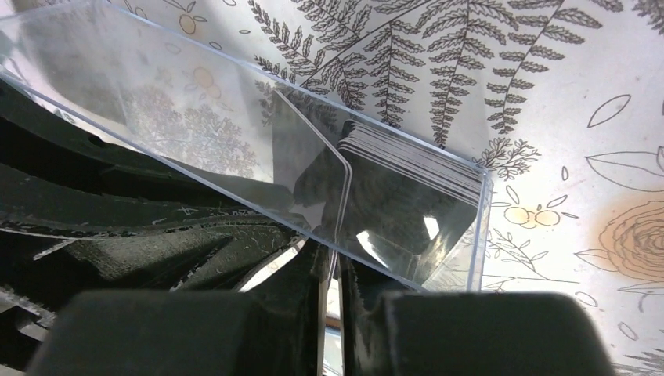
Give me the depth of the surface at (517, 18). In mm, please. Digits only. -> 93
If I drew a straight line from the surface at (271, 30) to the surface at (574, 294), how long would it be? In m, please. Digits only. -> 0.169
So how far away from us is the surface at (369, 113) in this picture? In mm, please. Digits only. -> 133
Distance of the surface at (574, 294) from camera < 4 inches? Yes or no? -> No
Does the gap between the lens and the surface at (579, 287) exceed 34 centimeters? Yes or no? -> No
